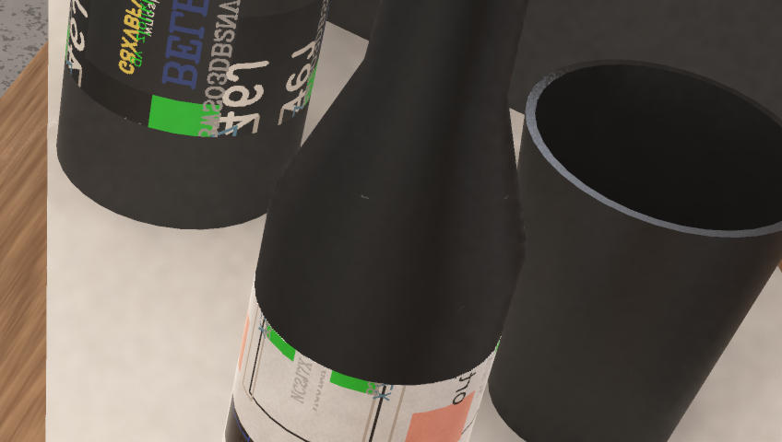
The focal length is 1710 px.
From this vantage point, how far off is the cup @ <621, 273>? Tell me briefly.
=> About 48.5 cm from the camera.
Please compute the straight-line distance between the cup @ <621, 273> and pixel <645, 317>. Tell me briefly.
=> It's about 1.8 cm.
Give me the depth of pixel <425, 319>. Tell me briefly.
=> Looks like 37.1 cm.
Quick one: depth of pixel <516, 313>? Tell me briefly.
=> Roughly 52.5 cm from the viewpoint.
